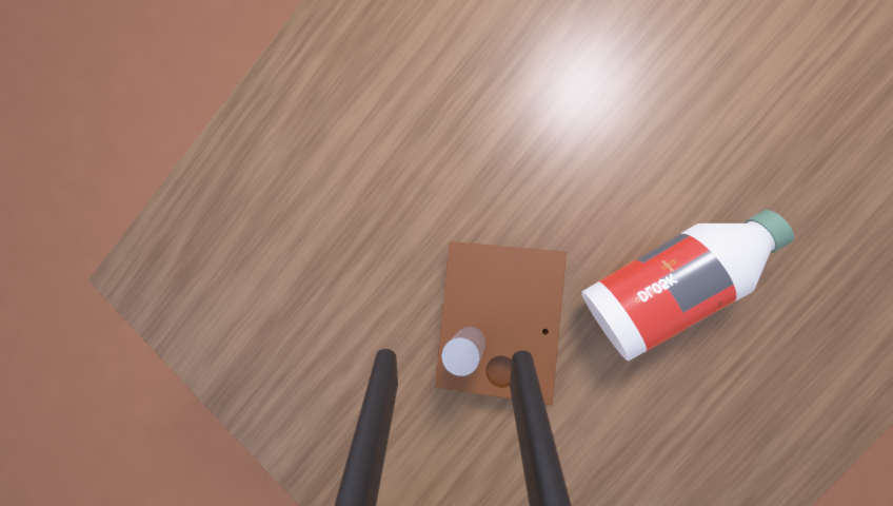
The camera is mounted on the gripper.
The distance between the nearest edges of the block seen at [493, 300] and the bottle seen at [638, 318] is 15 millimeters.
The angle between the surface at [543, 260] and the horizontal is 0 deg.
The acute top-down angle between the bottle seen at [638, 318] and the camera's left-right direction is 31 deg.
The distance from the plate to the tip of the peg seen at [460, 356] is 62 millimeters.
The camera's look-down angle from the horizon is 80 deg.
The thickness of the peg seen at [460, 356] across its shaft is 27 millimeters.
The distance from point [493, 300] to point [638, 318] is 112 millimeters.
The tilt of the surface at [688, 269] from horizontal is 20 deg.
